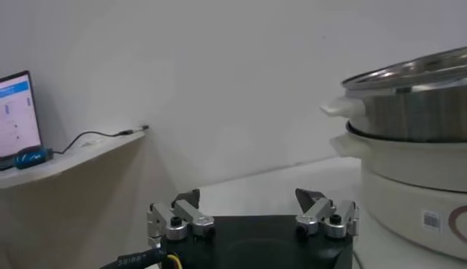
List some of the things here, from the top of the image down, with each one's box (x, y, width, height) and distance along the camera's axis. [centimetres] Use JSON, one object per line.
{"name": "white electric steamer pot", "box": [321, 48, 146, 211], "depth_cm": 26.2}
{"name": "laptop", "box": [0, 71, 42, 100], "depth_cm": 71.1}

